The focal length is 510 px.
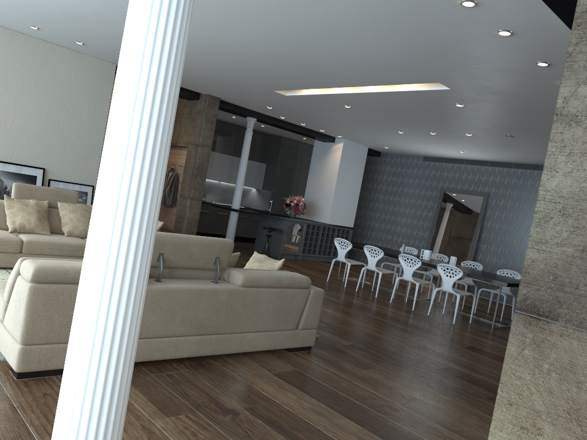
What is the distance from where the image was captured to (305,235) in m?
11.8

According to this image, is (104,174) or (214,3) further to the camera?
(214,3)

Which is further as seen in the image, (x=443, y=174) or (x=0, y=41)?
(x=443, y=174)

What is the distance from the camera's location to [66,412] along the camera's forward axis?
1.32m

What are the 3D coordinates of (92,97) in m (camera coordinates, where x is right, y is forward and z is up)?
(-3.19, 8.08, 1.94)

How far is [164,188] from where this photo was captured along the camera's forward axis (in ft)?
33.6

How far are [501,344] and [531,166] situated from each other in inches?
218

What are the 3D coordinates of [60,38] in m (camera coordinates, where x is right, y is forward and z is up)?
(-3.29, 7.19, 2.57)

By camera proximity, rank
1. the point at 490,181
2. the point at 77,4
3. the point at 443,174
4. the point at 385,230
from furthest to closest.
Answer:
the point at 385,230 → the point at 443,174 → the point at 490,181 → the point at 77,4

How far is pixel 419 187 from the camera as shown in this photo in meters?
12.6

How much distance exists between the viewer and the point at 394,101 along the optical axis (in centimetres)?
727

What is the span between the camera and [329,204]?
12221mm

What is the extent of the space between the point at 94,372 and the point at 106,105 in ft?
25.3

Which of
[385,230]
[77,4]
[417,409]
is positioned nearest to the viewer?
[417,409]

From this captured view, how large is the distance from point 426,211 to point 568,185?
10.0m

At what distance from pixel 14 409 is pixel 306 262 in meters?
9.06

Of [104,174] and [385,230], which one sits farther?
[385,230]

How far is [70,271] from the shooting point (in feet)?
10.3

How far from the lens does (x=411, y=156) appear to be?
42.1 feet

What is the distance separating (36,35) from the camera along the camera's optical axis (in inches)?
287

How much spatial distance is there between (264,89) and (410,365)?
16.3ft

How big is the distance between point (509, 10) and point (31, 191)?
561 centimetres

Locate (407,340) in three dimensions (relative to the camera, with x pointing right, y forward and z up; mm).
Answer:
(1311, 5856, -1390)
